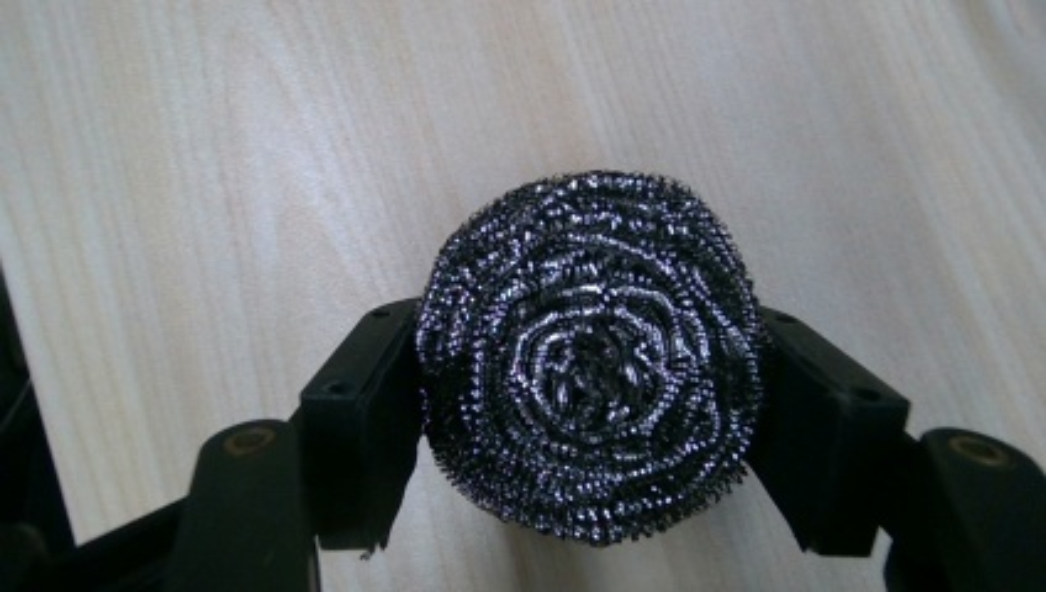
Tell me how wide the round steel wool scourer is. I need it in mm. Digits only.
45
Estimate depth: the round steel wool scourer. I need it in mm. Digits only.
65
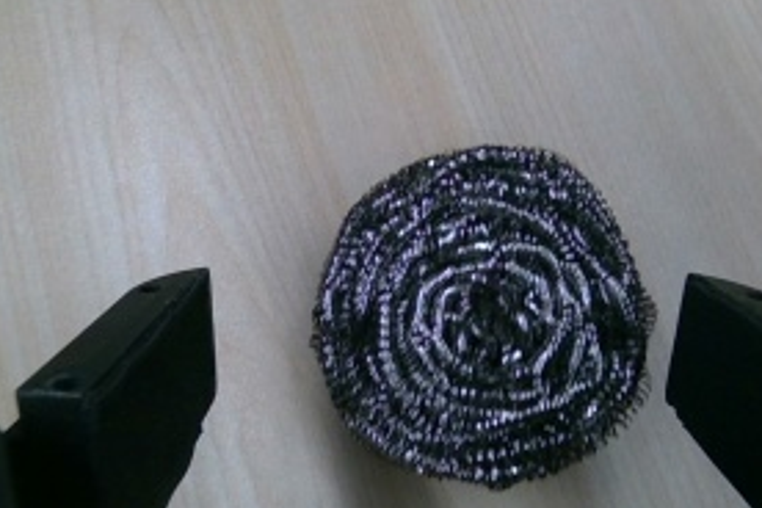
Estimate depth: the round steel wool scourer. I need it in mm. Digits only.
96
